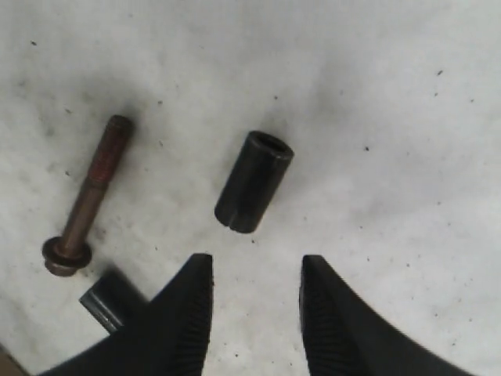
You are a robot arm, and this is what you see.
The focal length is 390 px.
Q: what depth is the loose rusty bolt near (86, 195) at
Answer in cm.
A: It's 16.0 cm away.
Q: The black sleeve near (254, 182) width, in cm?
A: I'd say 1.7 cm.
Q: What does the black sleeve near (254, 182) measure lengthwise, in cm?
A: I'd put the black sleeve near (254, 182) at 3.7 cm.
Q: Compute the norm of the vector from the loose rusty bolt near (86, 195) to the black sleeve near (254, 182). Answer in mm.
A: I'd say 74 mm.
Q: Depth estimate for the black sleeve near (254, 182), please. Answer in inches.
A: It's roughly 5.3 in from the lens.
